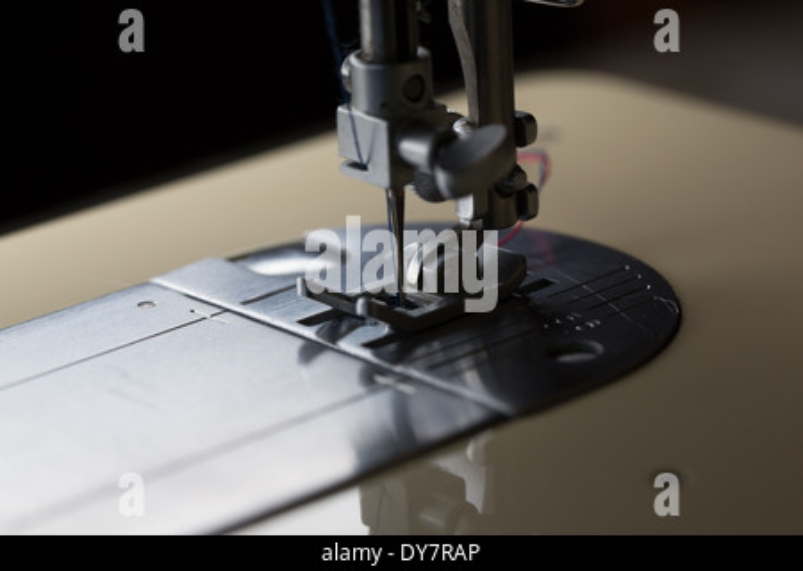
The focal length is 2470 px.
Query: Looking at the picture, what's the actual width of the sewing machine needle (mm)?
Result: 2 mm
